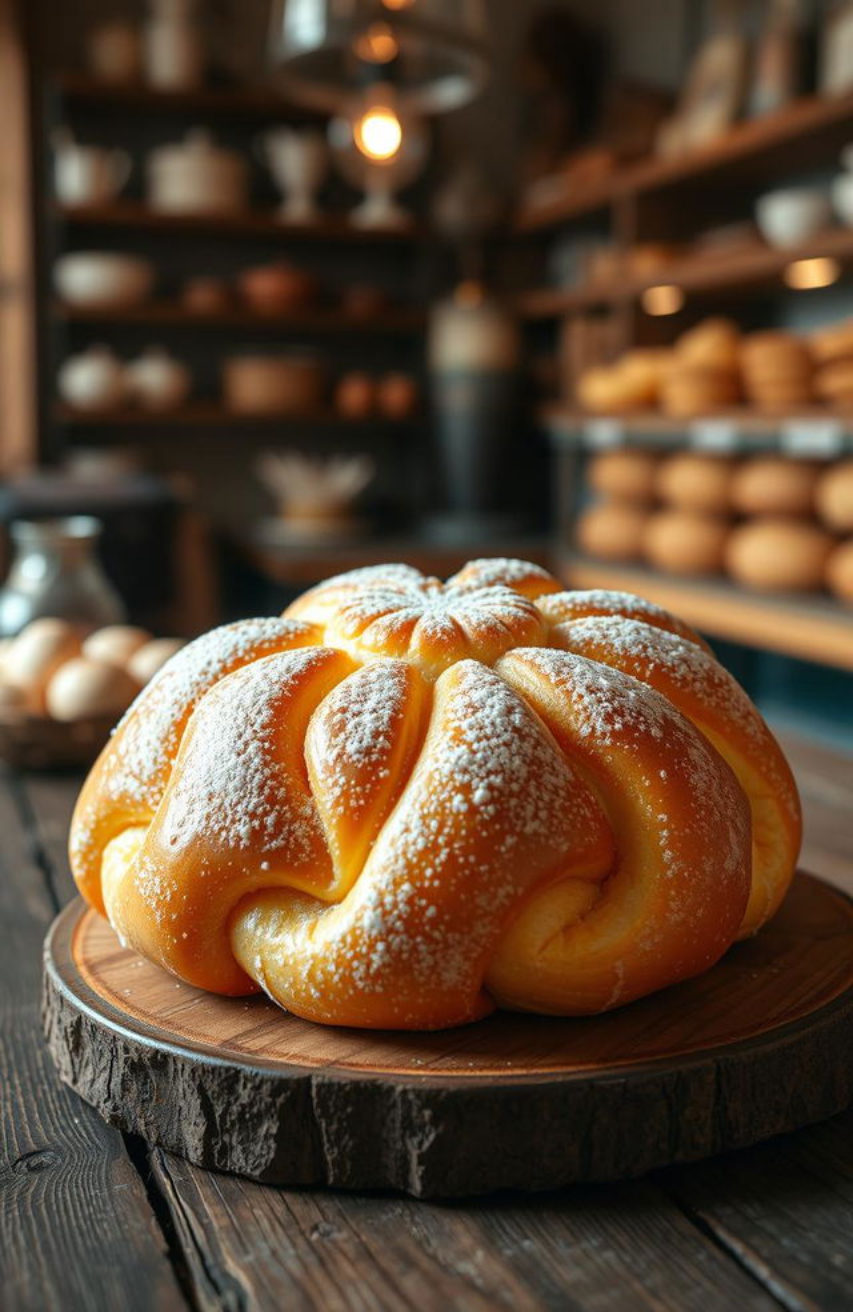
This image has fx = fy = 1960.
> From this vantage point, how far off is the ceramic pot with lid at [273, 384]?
Looks like 413.7 centimeters.
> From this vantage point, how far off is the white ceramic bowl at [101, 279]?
Looks like 401.4 centimeters.
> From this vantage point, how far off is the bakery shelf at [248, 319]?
Looks like 416.5 centimeters.
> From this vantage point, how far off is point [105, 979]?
Looks like 141.9 centimeters.
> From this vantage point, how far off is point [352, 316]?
Looks like 422.1 centimeters.
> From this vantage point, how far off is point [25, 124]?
Looks like 403.4 centimeters.
